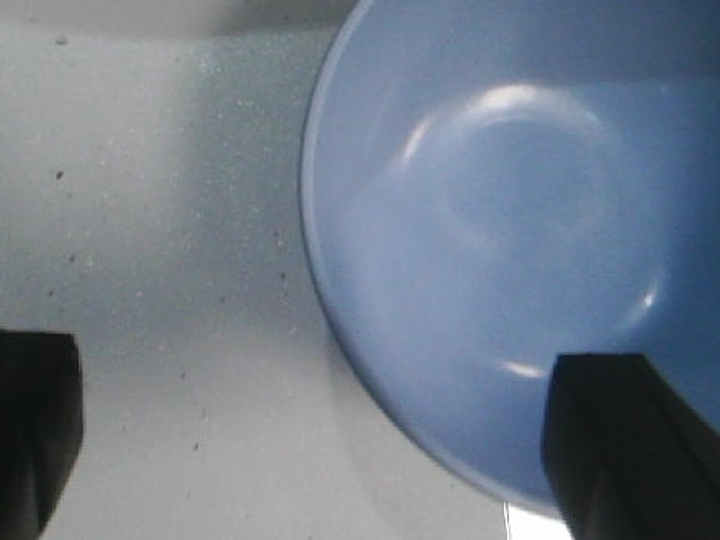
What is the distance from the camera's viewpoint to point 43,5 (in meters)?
0.215

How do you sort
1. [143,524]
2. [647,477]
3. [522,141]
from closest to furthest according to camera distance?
[647,477] → [143,524] → [522,141]

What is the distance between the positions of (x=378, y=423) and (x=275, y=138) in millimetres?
82

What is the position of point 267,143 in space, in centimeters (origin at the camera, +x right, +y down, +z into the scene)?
(-2.6, -3.5, 22.0)

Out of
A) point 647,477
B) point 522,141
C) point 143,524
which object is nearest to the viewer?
point 647,477

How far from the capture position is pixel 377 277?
22.1cm

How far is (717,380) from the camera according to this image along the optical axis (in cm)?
19.9

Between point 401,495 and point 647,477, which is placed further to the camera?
point 401,495

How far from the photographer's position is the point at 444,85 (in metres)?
0.224

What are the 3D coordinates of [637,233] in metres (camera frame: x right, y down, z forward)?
(0.077, -0.010, 0.227)

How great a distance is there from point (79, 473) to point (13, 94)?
0.102 m

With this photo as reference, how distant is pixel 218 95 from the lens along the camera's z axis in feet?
0.720

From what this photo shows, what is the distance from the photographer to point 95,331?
210mm

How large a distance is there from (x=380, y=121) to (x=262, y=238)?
45 millimetres

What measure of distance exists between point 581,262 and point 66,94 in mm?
150

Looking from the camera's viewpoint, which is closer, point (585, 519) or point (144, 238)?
point (585, 519)

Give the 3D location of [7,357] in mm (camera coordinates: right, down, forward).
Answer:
(-43, 11, 98)

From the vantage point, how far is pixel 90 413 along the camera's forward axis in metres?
0.208

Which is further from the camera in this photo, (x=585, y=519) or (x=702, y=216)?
(x=702, y=216)

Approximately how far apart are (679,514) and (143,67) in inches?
7.15

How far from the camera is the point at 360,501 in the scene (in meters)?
0.216

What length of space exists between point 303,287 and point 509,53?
3.38 inches

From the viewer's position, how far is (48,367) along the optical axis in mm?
96
